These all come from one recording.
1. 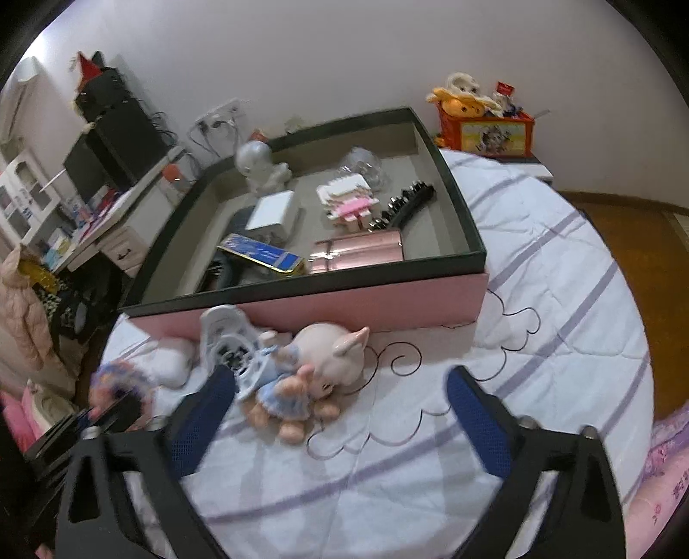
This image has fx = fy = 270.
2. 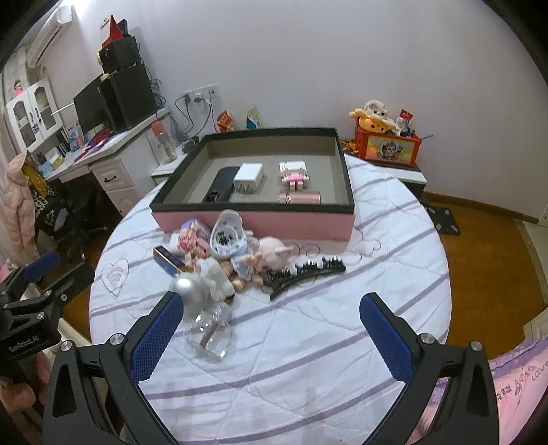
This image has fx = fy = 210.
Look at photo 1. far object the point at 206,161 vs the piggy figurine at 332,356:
the point at 206,161
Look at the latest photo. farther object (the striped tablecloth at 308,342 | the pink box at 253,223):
the pink box
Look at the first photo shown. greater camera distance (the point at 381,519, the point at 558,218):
the point at 558,218
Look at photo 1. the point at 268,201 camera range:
24.4 cm
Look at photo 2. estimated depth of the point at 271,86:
93.9 cm
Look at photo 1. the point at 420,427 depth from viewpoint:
12.3 cm
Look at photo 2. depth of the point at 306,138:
38.9 cm
